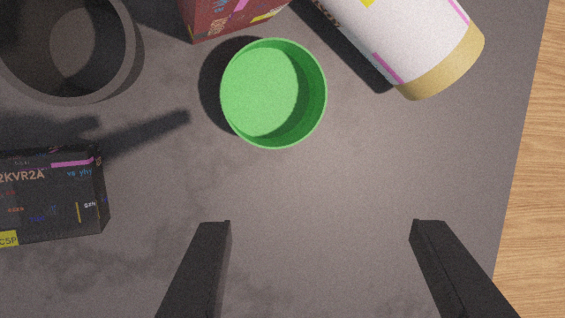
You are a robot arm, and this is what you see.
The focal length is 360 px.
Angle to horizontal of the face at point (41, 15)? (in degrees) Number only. 86
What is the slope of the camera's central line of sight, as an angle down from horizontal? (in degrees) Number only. 72
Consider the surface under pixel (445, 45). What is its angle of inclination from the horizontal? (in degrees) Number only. 11
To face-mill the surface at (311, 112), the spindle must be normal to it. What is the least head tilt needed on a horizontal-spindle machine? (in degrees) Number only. 5
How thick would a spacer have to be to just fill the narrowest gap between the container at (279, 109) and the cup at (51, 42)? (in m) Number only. 0.040
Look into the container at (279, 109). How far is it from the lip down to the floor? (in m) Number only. 0.025
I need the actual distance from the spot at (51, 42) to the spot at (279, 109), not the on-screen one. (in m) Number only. 0.129
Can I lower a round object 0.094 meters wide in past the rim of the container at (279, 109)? no
